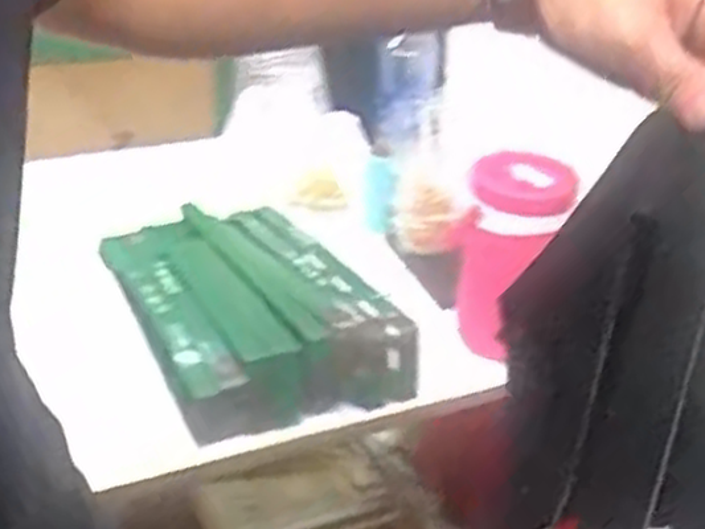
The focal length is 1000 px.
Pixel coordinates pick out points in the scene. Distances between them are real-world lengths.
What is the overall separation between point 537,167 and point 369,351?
0.31 meters

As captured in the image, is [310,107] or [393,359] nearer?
[393,359]

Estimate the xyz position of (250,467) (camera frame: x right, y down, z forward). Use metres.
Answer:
(-0.226, 0.451, 2.213)

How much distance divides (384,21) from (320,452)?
182.2cm

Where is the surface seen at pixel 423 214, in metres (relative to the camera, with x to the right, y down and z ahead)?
(0.108, -0.075, 1.505)

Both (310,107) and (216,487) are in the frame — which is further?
(216,487)

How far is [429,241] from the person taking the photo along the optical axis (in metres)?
1.48

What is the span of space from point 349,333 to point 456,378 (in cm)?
19.3

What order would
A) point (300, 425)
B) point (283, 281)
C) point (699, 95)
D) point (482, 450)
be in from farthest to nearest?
point (482, 450)
point (283, 281)
point (300, 425)
point (699, 95)

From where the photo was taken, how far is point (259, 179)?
1.80 metres

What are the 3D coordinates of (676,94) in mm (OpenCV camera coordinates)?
(143, -75, 438)

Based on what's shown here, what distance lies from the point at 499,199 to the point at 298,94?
679 millimetres

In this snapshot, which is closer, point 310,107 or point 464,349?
point 464,349

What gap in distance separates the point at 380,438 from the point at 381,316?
954 millimetres

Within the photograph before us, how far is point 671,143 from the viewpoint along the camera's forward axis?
1.430 ft

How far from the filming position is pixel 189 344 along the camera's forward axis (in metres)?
1.18

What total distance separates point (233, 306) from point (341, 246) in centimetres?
40.0

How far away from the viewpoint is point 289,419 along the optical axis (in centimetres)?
116.6

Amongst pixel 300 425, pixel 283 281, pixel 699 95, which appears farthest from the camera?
pixel 283 281

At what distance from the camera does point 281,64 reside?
1862mm

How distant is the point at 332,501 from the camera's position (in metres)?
2.12

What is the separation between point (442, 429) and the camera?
207.9cm

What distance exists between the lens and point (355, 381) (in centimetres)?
121.4
